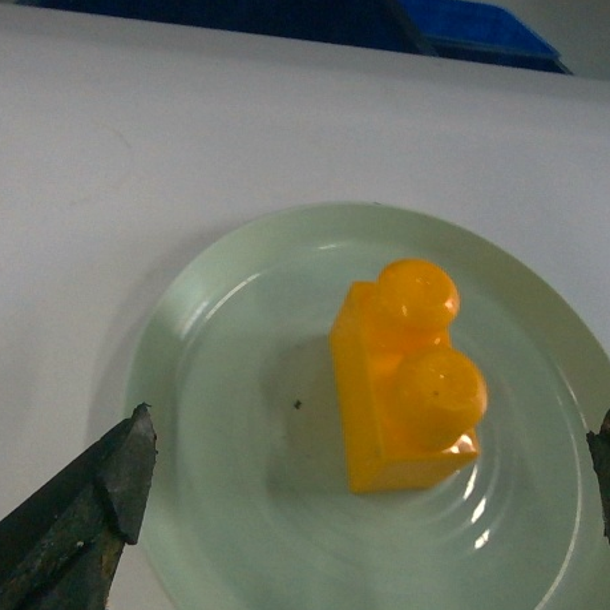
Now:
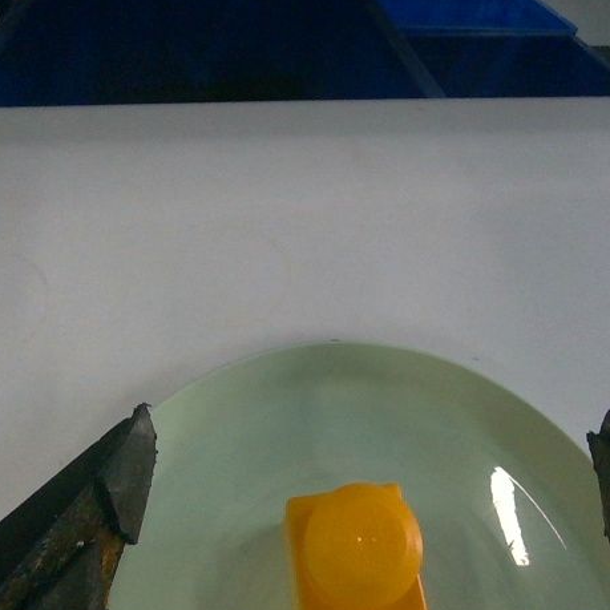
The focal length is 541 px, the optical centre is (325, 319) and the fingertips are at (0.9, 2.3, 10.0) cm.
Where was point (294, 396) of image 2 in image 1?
[338, 247]
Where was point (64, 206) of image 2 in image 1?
[143, 94]
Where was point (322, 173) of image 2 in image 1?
[358, 99]
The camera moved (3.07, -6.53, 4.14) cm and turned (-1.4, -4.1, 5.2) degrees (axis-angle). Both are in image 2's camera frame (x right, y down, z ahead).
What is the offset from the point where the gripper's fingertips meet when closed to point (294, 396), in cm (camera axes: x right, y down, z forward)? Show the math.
In image 1: (338, 247)
Lens distortion: small
Corrected for the turn = (338, 247) rotated by (1.4, 4.1, -5.2) degrees = (370, 231)
Shift in y = 231 − 396 = -165 px
Pixels from centre = 231 − 319 = -88 px
Depth = (focal length × move down − pixels from centre × move ahead) / shift = (541 × (-6.53) − (-88) × 4.14) / (-165) = (-3532.73 − (-364.32)) / (-165) = -3168.41 / (-165) = 19.2 cm
Right of the camera = (x − centre x) × depth / focal length = (294 − 325) × 19.2 / 541 = -1.1 cm
Down from the camera = (y − centre y) × depth / focal length = (396 − 319) × 19.2 / 541 = 2.7 cm
Offset = (right, down, depth) − fingertips = (-1.1, 2.7, 19.2) − (0.9, 2.3, 10.0) = (-2.0, 0.4, 9.2) cm
Is that point where the fingertips would close? no
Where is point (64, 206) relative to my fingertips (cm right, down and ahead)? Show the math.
In image 1: (143, 94)
Lens distortion: small
Corrected for the turn = (143, 94) rotated by (1.4, 4.1, -5.2) degrees = (164, 99)
Shift in y = 99 − 206 = -107 px
Pixels from centre = 99 − 319 = -220 px
Depth = (focal length × move down − pixels from centre × move ahead) / shift = (541 × (-6.53) − (-220) × 4.14) / (-107) = (-3532.73 − (-910.8)) / (-107) = -2621.93 / (-107) = 24.5 cm
Right of the camera = (x − centre x) × depth / focal length = (64 − 325) × 24.5 / 541 = -11.8 cm
Down from the camera = (y − centre y) × depth / focal length = (206 − 319) × 24.5 / 541 = -5.1 cm
Offset = (right, down, depth) − fingertips = (-11.8, -5.1, 24.5) − (0.9, 2.3, 10.0) = (-12.7, -7.4, 14.5) cm
Is that point where the fingertips would close? no
